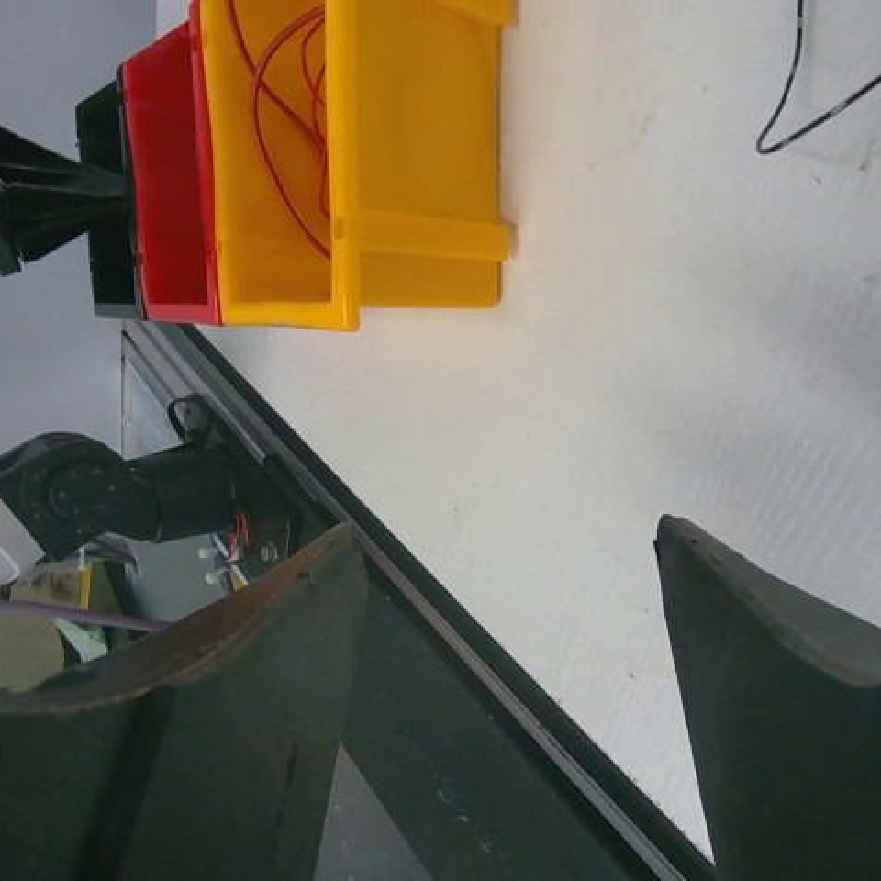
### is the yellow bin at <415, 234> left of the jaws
yes

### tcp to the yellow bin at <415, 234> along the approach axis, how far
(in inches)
5.6 in

